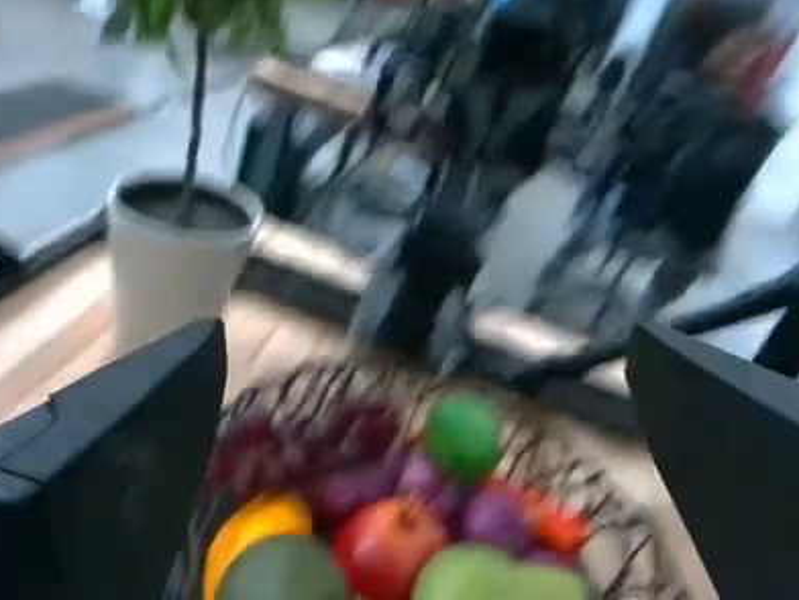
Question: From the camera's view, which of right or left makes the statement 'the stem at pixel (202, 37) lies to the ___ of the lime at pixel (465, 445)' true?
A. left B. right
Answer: A

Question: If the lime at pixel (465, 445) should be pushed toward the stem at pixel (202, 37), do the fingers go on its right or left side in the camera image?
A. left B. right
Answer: B

